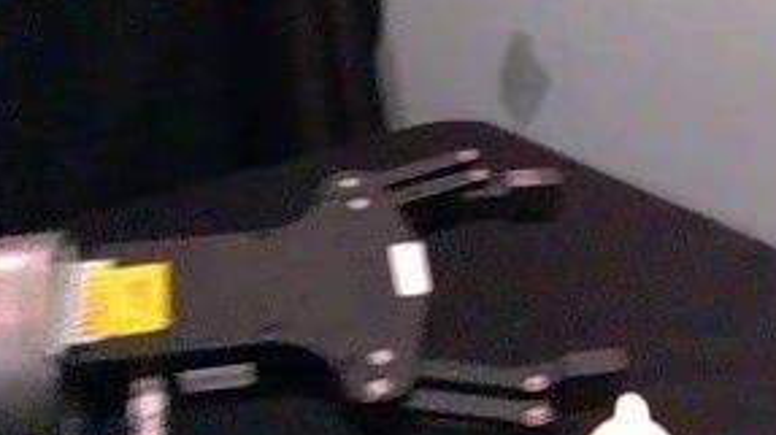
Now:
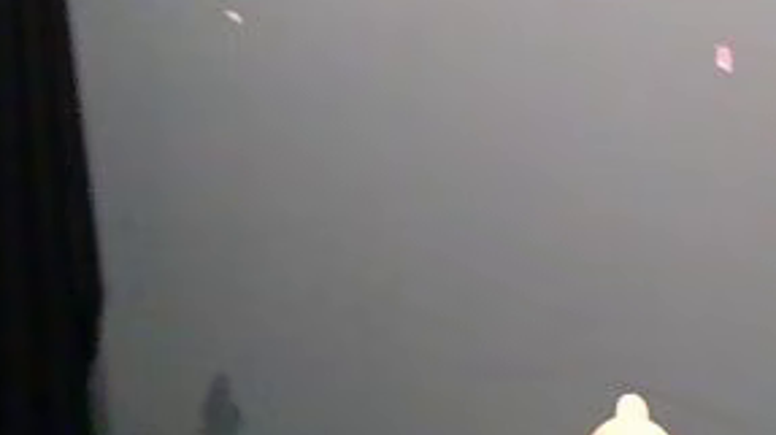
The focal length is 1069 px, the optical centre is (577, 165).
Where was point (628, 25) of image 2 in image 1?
out of view
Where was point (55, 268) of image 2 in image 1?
out of view
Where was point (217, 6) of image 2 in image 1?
out of view
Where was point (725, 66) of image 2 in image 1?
out of view
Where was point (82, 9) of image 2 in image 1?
out of view
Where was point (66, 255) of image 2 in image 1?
out of view
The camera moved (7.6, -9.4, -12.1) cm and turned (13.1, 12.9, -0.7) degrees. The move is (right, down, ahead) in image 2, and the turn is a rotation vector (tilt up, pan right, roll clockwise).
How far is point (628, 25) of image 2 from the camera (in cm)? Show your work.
Same point in image 1: out of view, so can't triangulate
Depth: about 54.7 cm
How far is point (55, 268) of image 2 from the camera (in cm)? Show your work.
Same point in image 1: out of view, so can't triangulate
Depth: about 95.7 cm
